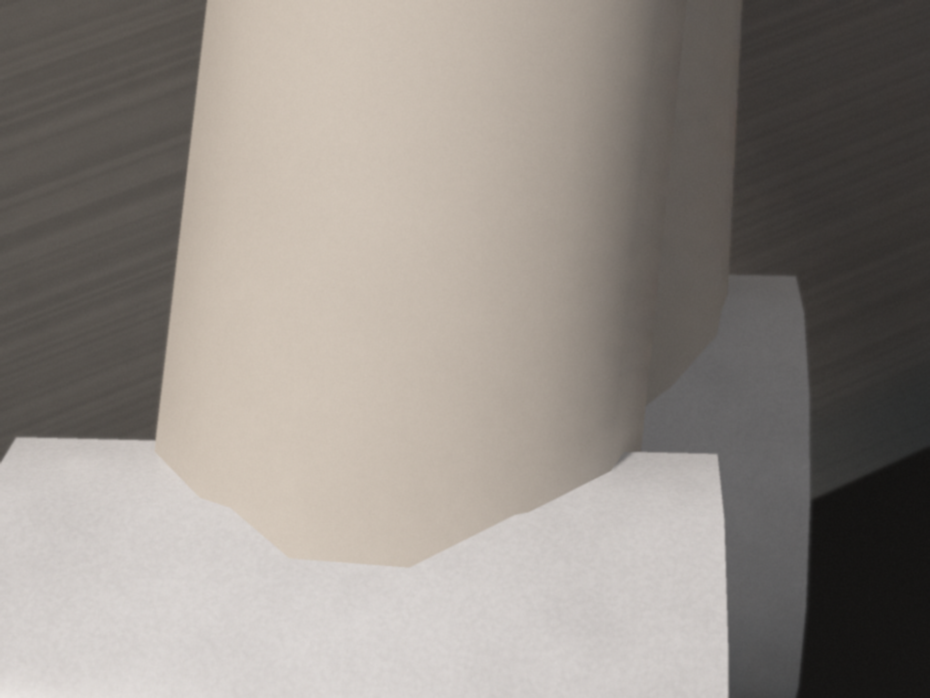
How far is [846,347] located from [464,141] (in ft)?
1.354

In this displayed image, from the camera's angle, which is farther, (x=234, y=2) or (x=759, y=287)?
(x=759, y=287)

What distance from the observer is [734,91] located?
0.441 metres

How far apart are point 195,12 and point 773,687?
19.1cm

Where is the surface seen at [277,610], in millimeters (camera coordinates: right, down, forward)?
(-26, 36, 299)

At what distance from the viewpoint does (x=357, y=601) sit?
30.0 cm

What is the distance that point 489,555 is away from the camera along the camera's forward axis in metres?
0.305

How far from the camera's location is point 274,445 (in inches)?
12.15

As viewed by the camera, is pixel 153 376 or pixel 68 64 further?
pixel 153 376

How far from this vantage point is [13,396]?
536 mm

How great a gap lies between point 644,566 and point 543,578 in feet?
0.046

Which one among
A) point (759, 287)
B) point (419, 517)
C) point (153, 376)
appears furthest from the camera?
point (153, 376)

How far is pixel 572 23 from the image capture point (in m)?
0.314

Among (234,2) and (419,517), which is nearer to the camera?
(419,517)

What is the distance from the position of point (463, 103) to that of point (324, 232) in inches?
1.05

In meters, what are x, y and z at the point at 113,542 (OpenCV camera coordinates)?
(-0.049, 0.027, 0.308)

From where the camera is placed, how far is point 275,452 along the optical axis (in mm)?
308

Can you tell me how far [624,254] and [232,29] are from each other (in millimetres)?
67

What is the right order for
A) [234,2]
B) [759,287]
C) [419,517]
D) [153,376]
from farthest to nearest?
[153,376] → [759,287] → [234,2] → [419,517]

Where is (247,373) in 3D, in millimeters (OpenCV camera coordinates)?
(-31, 4, 313)

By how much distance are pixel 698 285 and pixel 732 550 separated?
53 mm

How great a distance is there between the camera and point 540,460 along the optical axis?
0.311 metres

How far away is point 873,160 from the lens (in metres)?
0.640
